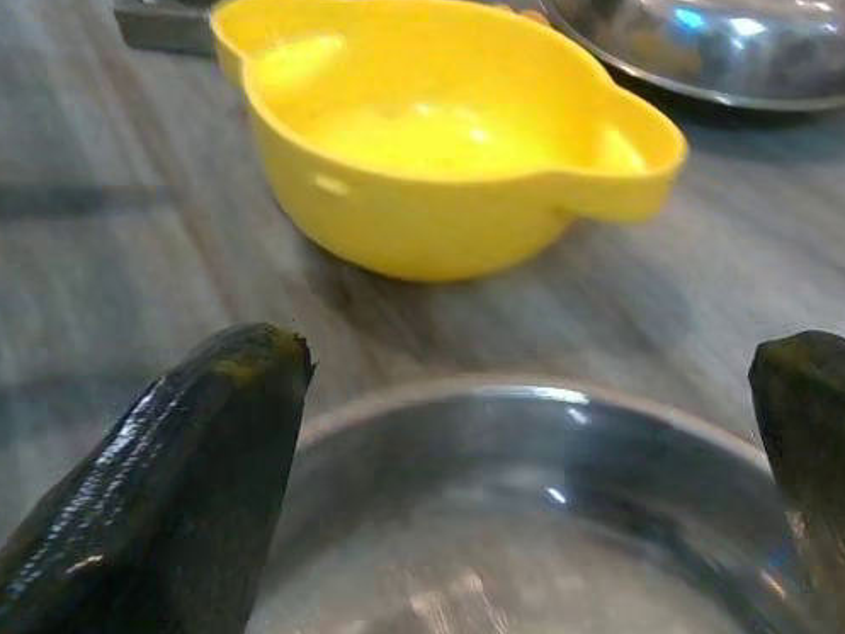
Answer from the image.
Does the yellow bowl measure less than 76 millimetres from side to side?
no
